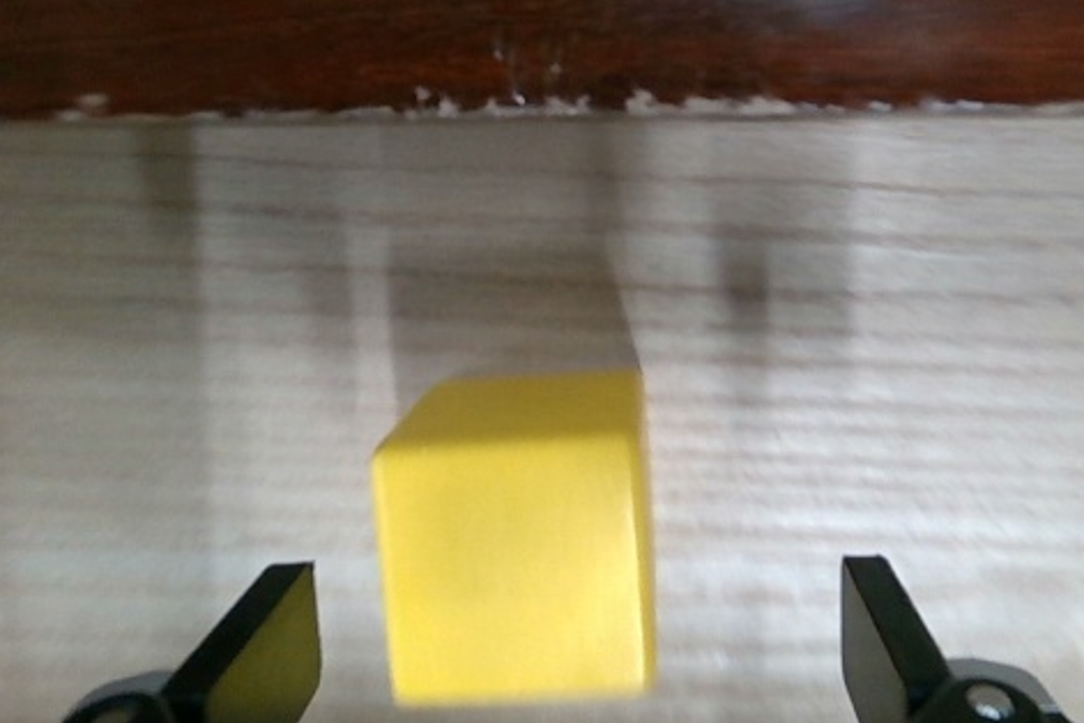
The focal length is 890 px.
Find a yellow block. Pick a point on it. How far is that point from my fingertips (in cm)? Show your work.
Where the fingertips would meet: at (580, 574), depth ≈ 16.4 cm
Yellow block: at (514, 535), depth ≈ 14.5 cm
Ahead = object depth - fingertip depth = 14.5 - 16.4 = -1.9 cm
Right of the fingertips ≈ -0.9 cm
Down from the fingertips ≈ -1.3 cm
Straight-line distance = sqrt(ahead^2 + right^2 + down^2) = sqrt((-1.9)^2 + (-0.9)^2 + (-1.3)^2) = 2.5 cm
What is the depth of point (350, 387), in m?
0.206
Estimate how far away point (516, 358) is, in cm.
20.5
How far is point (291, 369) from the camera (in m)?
0.206
